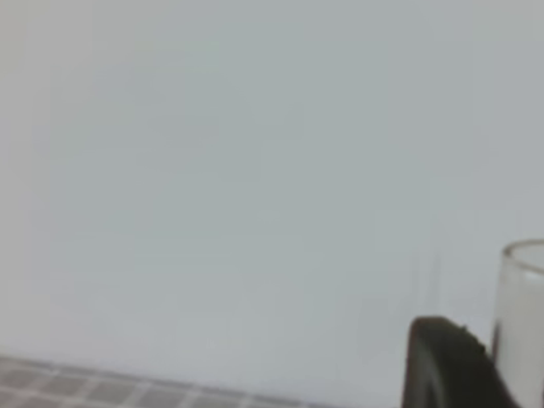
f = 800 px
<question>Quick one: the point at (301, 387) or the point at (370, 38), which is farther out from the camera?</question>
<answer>My answer is the point at (301, 387).</answer>
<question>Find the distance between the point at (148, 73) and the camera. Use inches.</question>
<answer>About 25.1 inches.</answer>
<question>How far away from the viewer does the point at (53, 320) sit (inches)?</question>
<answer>Maybe 29.0 inches.</answer>
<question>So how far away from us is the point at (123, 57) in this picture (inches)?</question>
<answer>That's 25.2 inches.</answer>
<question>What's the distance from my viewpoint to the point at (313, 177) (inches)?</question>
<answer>24.5 inches from the camera.</answer>
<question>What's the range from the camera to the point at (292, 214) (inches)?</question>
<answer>25.1 inches.</answer>
